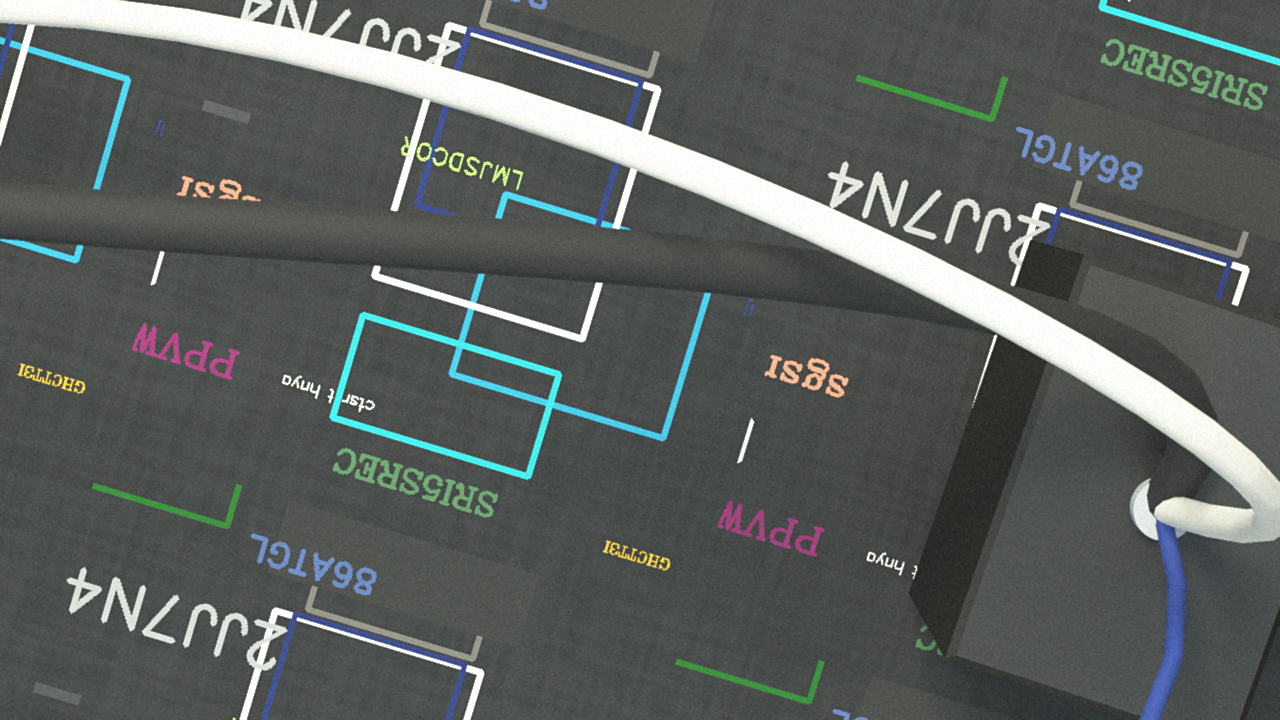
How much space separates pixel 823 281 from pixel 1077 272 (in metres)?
0.130

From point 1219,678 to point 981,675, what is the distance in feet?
0.373

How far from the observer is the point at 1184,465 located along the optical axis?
0.656m

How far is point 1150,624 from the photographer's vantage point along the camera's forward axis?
682mm

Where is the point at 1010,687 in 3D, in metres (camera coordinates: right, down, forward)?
(0.106, 0.094, 0.786)

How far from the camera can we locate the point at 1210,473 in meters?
0.679

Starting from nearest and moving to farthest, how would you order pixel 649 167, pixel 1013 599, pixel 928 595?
pixel 649 167 < pixel 1013 599 < pixel 928 595

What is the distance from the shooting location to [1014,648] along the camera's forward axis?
0.683 meters

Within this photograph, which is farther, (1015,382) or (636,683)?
(636,683)

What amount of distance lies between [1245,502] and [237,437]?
0.932 ft

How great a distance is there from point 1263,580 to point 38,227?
12.50 inches

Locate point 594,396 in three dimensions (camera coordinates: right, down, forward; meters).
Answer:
(-0.013, 0.010, 0.780)

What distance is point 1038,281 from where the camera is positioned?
734 mm

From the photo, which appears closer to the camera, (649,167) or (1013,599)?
(649,167)

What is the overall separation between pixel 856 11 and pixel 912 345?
96 mm

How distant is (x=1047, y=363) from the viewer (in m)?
0.678

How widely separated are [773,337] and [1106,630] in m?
0.144

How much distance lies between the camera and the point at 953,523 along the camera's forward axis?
742 mm

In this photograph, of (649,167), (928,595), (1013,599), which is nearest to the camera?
(649,167)

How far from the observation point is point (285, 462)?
2.565ft

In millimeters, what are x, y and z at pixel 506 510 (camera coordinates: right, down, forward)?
(-38, 43, 783)

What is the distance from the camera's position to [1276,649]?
78.5cm
